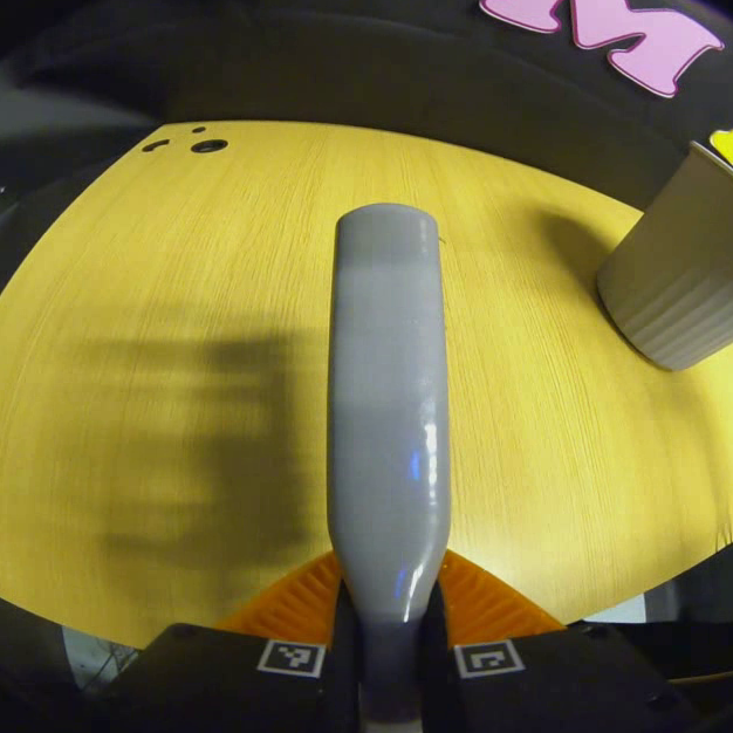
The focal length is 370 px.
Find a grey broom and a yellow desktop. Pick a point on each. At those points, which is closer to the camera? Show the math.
Grey broom: at (388, 398), depth ≈ 10.8 cm
Yellow desktop: at (132, 340), depth ≈ 24.2 cm
Compare the depths: 10.8 < 24.2
Closer to the camera: grey broom
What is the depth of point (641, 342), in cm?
35.3
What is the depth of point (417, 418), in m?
0.11
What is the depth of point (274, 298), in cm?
29.5
